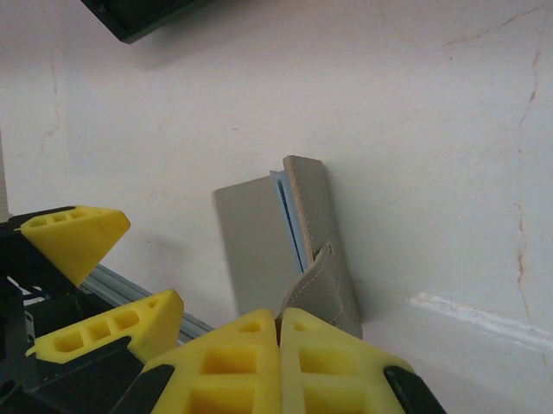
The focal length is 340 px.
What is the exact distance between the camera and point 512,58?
147mm

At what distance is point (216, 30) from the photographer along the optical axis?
0.797 feet

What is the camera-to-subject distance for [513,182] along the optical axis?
153mm

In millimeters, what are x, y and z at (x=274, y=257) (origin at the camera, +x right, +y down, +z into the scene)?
(0, 33, 225)

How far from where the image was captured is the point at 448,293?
0.573 feet

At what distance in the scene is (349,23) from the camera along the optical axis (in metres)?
0.186

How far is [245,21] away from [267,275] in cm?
17.2

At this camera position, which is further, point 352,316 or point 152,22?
point 152,22

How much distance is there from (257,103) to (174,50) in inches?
3.84

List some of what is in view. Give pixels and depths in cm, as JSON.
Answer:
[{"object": "card holder", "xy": [259, 236], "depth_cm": 23.0}]

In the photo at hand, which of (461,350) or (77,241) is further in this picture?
(77,241)

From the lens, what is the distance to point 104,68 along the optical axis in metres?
0.334

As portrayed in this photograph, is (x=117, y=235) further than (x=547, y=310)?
Yes

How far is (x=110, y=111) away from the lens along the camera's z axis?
33.8 centimetres

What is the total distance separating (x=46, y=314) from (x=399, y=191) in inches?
15.84

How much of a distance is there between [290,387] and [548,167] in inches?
5.98

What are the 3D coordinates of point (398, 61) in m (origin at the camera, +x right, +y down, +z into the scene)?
(0.064, -0.075, 0.174)

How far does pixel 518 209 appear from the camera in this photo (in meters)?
0.153
